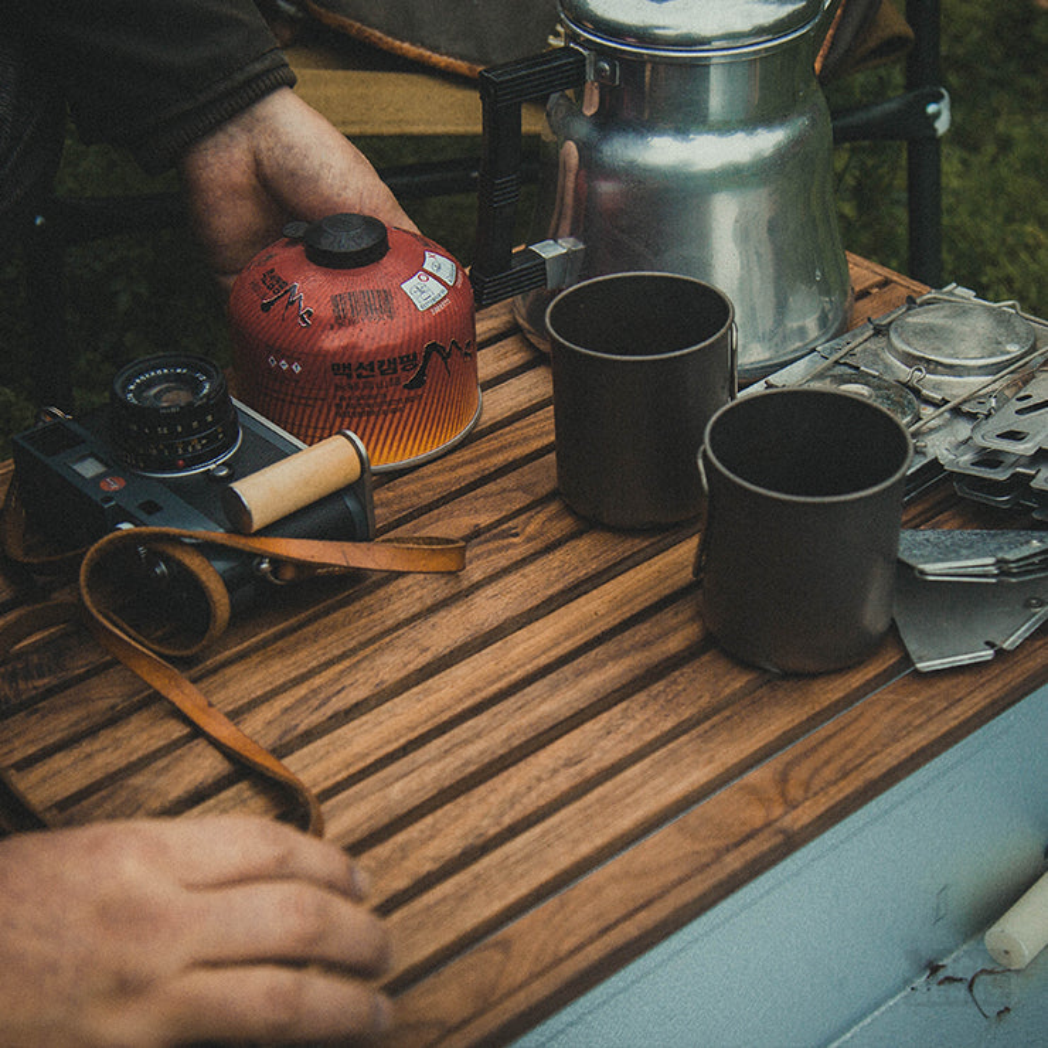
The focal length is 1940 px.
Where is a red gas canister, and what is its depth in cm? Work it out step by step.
Position in the image: (357, 339)
Opposite edges: (249, 265), (476, 418)
Apparent size = √((476 - 249)² + (418 - 265)²) = 274 px
Physical size ≈ 11.2 cm
Depth = focal length × physical size / apparent size = 1940 × 11.2 / 274 = 79.3 cm
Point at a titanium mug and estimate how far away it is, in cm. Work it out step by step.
Position in the image: (800, 526)
Opposite edges: (789, 670), (812, 387)
Apparent size = √((812 - 789)² + (670 - 387)²) = 284 px
Physical size ≈ 10.3 cm
Depth = focal length × physical size / apparent size = 1940 × 10.3 / 284 = 70.4 cm
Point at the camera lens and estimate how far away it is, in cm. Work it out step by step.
Position in the image: (172, 415)
Opposite edges: (109, 401), (240, 429)
Apparent size = √((240 - 109)² + (429 - 401)²) = 134 px
Physical size ≈ 5.2 cm
Depth = focal length × physical size / apparent size = 1940 × 5.2 / 134 = 75.3 cm
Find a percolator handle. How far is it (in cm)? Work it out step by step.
Position in the image: (507, 166)
Opposite edges: (490, 305), (533, 55)
Apparent size = √((533 - 490)² + (305 - 55)²) = 254 px
Physical size ≈ 10.8 cm
Depth = focal length × physical size / apparent size = 1940 × 10.8 / 254 = 82.5 cm
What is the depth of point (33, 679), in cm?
73.6
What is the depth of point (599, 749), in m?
0.697
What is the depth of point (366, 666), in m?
0.736
